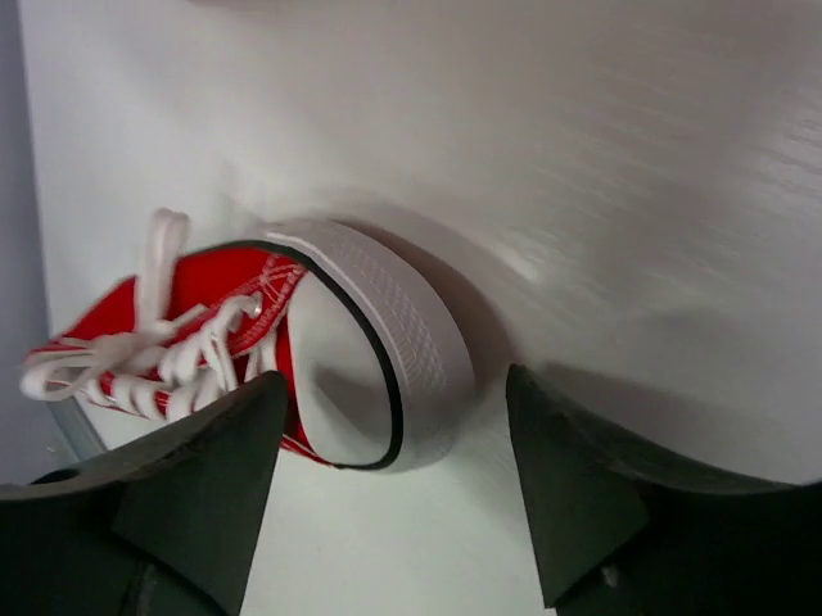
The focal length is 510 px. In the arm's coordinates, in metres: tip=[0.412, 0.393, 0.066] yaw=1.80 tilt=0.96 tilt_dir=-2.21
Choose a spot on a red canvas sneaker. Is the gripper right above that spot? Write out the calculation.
Red canvas sneaker: at (306, 300)
Going straight down, the gripper lands at: (395, 377)
Gap right in the image ≈ -0.027 m
Gap up in the image ≈ 0.022 m
Image right, in the arm's axes = (cos(yaw), sin(yaw)) = (cos(1.80), sin(1.80)) = (-0.227, 0.974)
Image up, in the arm's axes = (-sin(yaw), cos(yaw)) = (-0.974, -0.227)
Move = gap right × image right + gap up × image up = -0.027 × (-0.227, 0.974) + 0.022 × (-0.974, -0.227) = (-0.015, -0.031) m
New position = tip + move = (0.412, 0.393) + (-0.015, -0.031) = (0.397, 0.362) m
Length of the move = √((-0.015)² + (-0.031)²) = 0.034 m
Lined up (within 0.02 m)? 0.034 ≥ 0.02, so no
